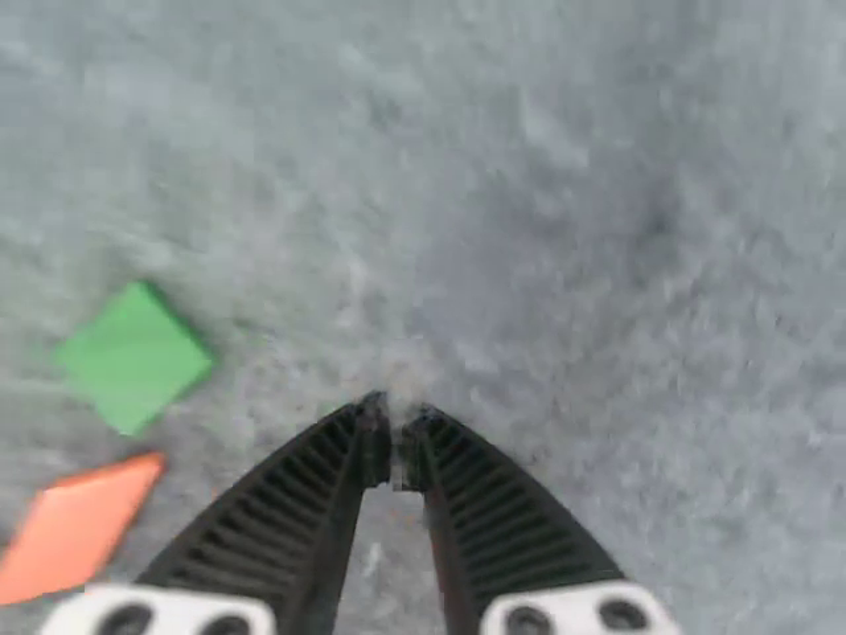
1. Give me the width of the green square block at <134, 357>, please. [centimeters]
3.7
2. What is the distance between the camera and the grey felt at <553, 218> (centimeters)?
20.7
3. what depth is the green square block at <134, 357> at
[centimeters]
18.3
